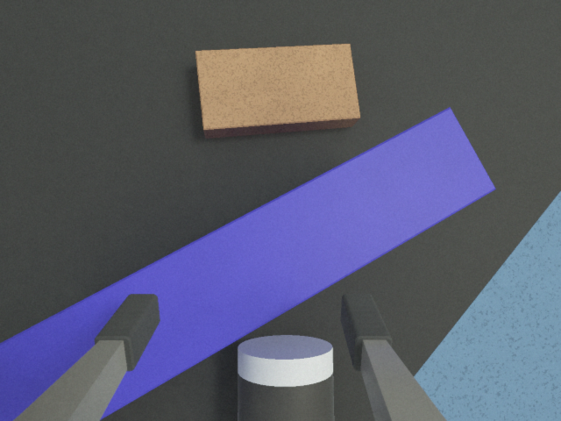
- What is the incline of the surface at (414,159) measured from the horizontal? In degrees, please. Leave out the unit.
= 0
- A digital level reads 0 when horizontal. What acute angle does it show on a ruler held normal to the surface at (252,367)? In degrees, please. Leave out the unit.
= 43
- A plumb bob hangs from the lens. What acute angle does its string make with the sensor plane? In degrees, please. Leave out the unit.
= 81
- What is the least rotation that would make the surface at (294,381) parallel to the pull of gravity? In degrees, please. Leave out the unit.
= 89
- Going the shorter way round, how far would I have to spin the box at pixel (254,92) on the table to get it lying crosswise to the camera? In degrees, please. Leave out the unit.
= 7
